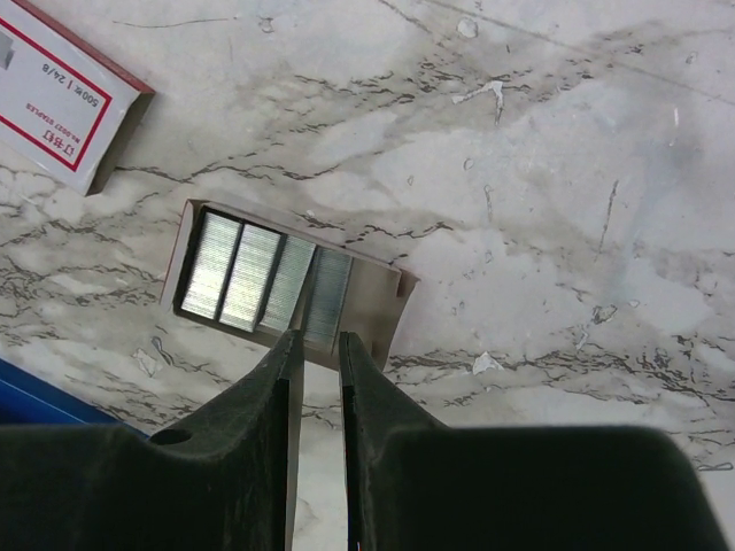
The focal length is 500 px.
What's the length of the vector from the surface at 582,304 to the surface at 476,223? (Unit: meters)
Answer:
I'd say 0.047 m.
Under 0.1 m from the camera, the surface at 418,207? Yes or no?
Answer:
No
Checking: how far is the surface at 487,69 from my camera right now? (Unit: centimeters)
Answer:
About 15.2 cm from the camera.
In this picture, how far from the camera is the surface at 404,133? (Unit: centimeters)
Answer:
Looks like 15.7 cm.
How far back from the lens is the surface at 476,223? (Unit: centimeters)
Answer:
Depth: 16.5 cm.
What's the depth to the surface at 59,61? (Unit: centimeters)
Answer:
14.2 cm or so.
